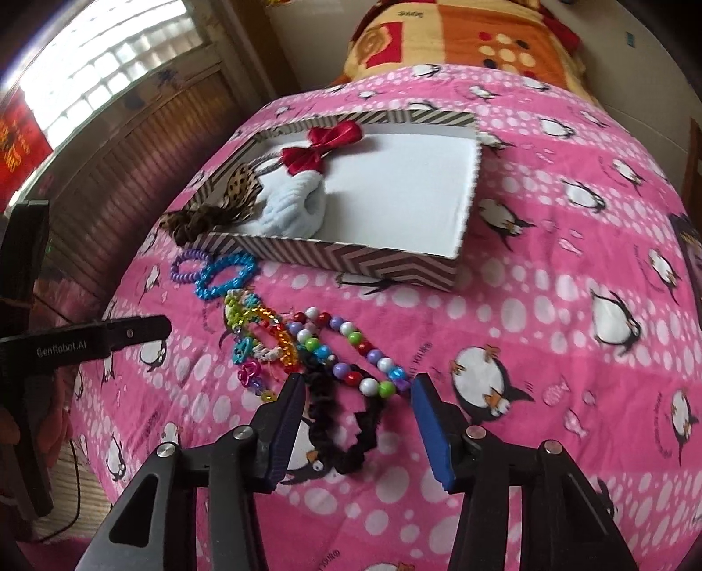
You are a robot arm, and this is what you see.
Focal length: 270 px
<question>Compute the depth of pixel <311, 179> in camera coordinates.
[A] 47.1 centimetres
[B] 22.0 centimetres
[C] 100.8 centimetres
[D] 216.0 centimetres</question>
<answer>B</answer>
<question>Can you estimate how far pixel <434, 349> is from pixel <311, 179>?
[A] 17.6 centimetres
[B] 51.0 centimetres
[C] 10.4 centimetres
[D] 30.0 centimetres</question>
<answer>A</answer>
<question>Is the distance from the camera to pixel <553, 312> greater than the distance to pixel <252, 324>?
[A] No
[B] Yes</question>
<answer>A</answer>
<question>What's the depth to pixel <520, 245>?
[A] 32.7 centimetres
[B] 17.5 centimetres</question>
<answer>B</answer>
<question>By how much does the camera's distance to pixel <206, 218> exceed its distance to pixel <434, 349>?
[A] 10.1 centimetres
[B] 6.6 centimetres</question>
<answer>B</answer>
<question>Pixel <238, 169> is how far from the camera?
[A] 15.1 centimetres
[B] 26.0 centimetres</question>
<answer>B</answer>
